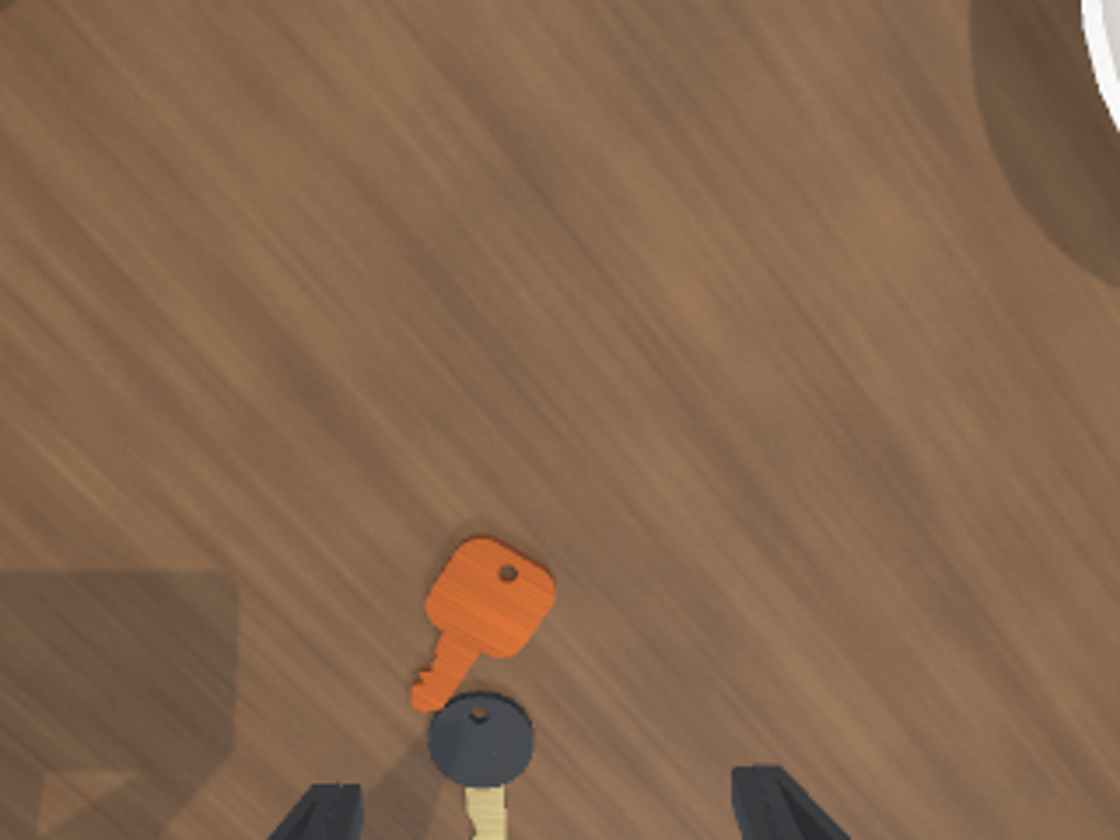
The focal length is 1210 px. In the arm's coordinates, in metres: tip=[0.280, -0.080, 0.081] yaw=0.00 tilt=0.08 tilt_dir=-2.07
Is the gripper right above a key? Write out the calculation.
Key: at (481, 614)
Spot straight below the gripper: (556, 462)
Gap right in the image ≈ -0.017 m
Gap up in the image ≈ -0.030 m
Image right, in the arm's axes = (cos(yaw), sin(yaw)) = (cos(0.00), sin(0.00)) = (1.000, 0.000)
Image up, in the arm's axes = (-sin(yaw), cos(yaw)) = (0.000, 1.000)
Move = gap right × image right + gap up × image up = -0.017 × (1.000, 0.000) + (-0.030) × (0.000, 1.000) = (-0.017, -0.030) m
Goal = tip + move = (0.280, -0.080) + (-0.017, -0.030) = (0.263, -0.110) m
Distance to move = √((-0.017)² + (-0.030)²) = 0.034 m
Lined up (within 0.02 m)? 0.034 ≥ 0.02, so no
